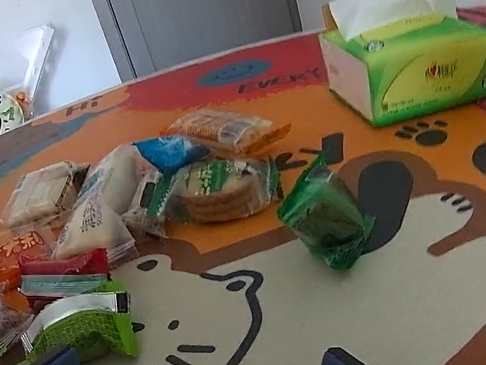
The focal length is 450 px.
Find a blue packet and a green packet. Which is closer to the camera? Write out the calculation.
Blue packet: at (173, 152), depth ≈ 31.5 cm
Green packet: at (320, 209), depth ≈ 20.3 cm
Compare the depths: 20.3 < 31.5
Closer to the camera: green packet
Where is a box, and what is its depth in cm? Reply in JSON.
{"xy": [420, 65], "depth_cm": 28.5}
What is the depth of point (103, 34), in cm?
178.5
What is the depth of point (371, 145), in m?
0.30
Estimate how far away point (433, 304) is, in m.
0.18
